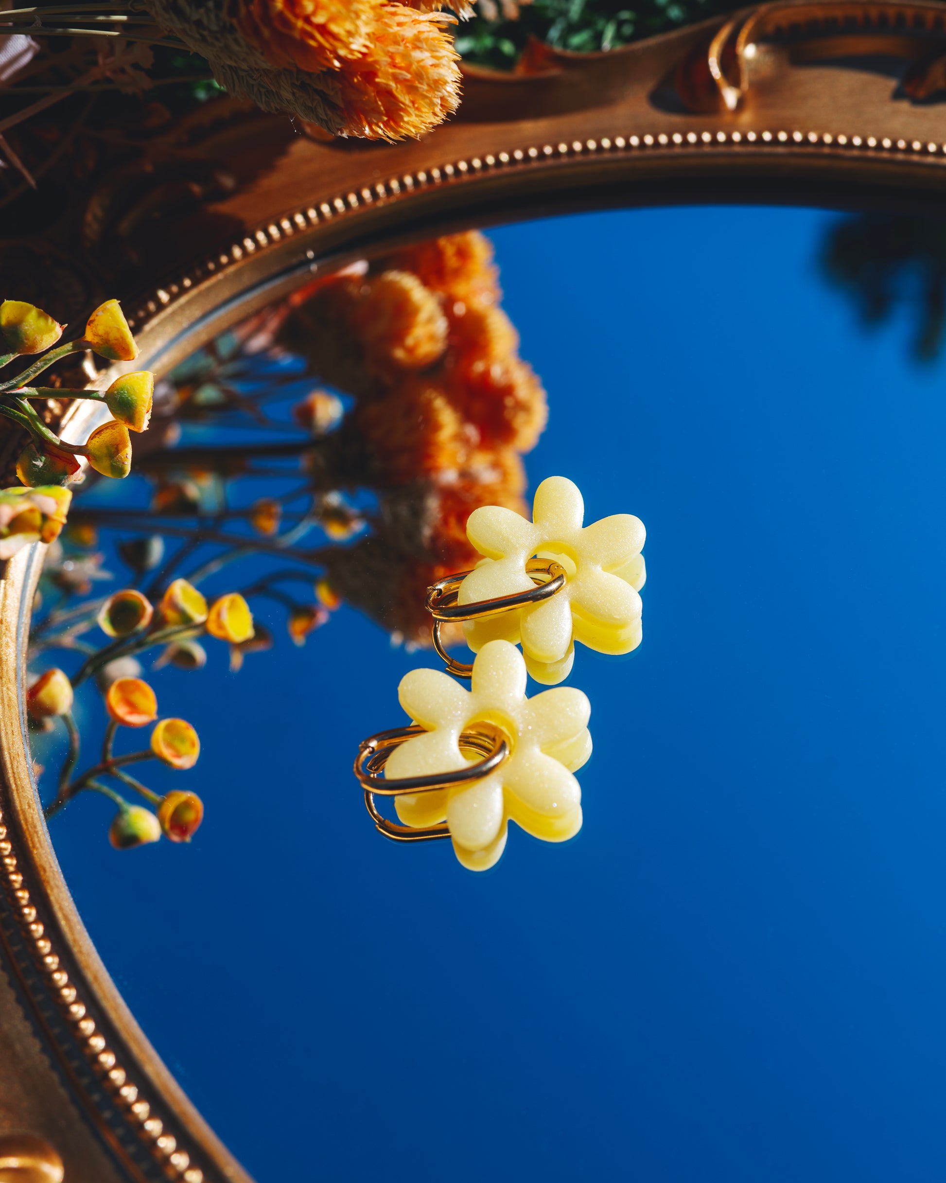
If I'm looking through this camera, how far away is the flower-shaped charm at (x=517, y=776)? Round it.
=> roughly 13 centimeters
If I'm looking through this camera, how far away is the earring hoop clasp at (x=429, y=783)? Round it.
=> roughly 13 centimeters
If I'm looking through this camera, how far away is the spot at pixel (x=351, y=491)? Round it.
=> roughly 17 centimeters
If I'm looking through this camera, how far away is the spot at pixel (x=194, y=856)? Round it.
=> roughly 14 centimeters
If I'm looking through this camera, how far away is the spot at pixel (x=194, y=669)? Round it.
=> roughly 15 centimeters
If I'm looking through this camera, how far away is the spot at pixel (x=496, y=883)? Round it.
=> roughly 14 centimeters
